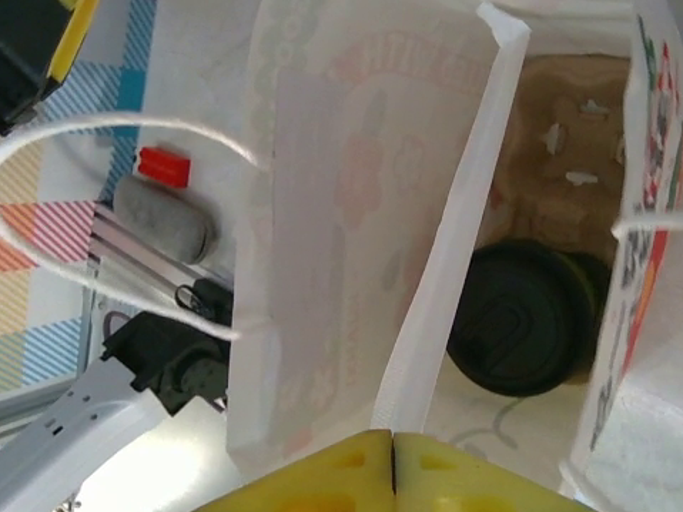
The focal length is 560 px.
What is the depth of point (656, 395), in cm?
38.9
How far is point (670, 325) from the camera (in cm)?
37.9
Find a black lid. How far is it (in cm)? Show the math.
Position in the image: (525, 308)
Endpoints: (502, 394), (543, 247)
Size in the image = √((543 - 502)² + (394 - 247)²) = 153 px
Actual size ≈ 8.7 cm
Depth = focal length · actual size / size in the image = 560 · 8.7 / 153 = 31.8 cm
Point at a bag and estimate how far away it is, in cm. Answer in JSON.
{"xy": [398, 30], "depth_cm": 26.0}
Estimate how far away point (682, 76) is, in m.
0.231
